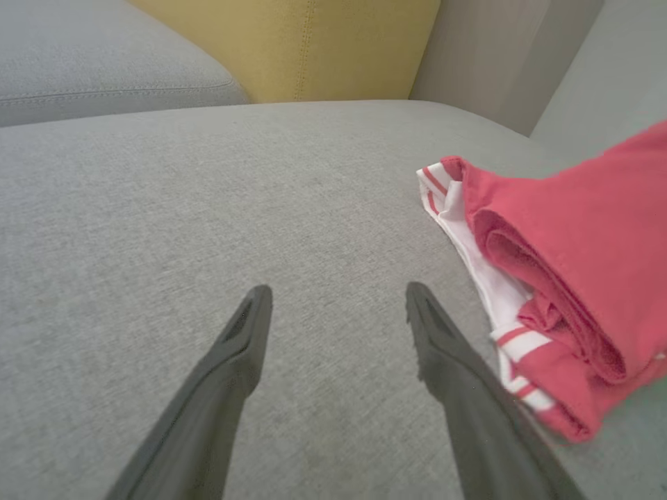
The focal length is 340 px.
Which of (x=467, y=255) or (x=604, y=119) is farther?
(x=604, y=119)

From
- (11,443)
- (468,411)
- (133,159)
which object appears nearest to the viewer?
(468,411)

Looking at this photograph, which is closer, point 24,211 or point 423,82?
point 24,211

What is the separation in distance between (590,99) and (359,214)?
699mm

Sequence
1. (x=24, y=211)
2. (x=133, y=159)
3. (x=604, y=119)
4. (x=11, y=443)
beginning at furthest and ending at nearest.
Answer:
(x=604, y=119) → (x=133, y=159) → (x=24, y=211) → (x=11, y=443)

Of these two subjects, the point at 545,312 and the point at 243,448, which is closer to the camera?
the point at 243,448

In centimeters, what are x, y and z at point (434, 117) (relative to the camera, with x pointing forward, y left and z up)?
(46.1, -13.6, 17.8)

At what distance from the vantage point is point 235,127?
28.7cm

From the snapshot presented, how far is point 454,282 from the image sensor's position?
0.626 feet

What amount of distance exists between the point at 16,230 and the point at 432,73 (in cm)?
69.8

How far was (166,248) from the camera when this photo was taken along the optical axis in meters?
0.160

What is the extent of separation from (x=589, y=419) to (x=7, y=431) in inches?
7.94

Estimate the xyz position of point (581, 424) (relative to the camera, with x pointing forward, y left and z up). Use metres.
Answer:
(0.130, -0.101, -0.071)

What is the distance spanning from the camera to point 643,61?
0.567 m

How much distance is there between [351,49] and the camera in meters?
0.527

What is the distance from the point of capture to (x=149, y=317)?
13.1cm

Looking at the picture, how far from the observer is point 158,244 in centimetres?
16.0

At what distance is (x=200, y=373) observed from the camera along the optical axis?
0.234 feet

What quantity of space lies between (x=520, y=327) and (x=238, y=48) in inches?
24.18

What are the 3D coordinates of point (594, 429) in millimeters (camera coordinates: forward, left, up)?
(126, -103, -71)

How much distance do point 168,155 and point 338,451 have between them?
0.205m

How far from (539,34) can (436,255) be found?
1.807 ft

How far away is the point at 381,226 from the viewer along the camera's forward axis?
0.212 meters
